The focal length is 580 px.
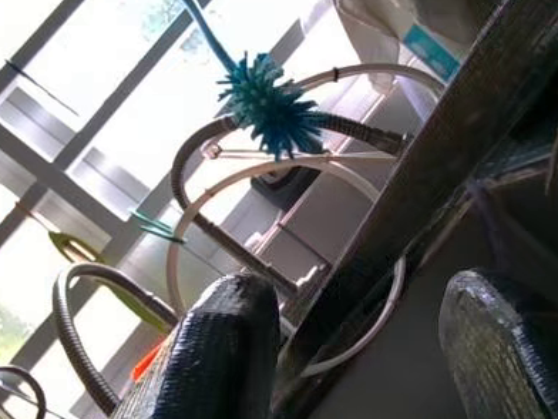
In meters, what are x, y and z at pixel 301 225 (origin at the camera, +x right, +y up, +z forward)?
(0.025, -0.019, 0.605)

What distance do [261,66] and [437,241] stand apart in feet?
0.807

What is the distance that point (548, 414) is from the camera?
0.059 meters

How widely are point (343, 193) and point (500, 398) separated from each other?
0.547 m

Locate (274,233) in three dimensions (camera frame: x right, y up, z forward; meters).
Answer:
(-0.004, -0.026, 0.598)

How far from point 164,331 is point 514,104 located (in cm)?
54.5

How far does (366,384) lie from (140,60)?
42.6 cm

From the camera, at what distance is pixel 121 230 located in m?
0.634

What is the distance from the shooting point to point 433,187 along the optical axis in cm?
9.3

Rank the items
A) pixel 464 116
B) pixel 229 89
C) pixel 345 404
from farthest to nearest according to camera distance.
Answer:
pixel 345 404, pixel 229 89, pixel 464 116

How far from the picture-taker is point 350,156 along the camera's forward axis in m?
0.607

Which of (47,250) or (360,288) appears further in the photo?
(47,250)

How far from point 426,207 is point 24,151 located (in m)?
0.619

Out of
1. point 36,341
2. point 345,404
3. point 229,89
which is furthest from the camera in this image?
point 36,341

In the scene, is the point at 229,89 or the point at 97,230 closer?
the point at 229,89

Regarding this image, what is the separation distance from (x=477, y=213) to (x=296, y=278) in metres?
0.196

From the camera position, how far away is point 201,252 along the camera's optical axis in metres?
0.591

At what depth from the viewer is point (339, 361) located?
0.520 meters

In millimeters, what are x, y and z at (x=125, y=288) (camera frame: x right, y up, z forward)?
(-151, -80, 572)

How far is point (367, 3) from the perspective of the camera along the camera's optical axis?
0.536 m

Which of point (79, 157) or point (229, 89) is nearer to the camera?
point (229, 89)

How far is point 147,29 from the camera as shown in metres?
0.665

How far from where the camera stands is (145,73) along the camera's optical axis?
64.9 cm
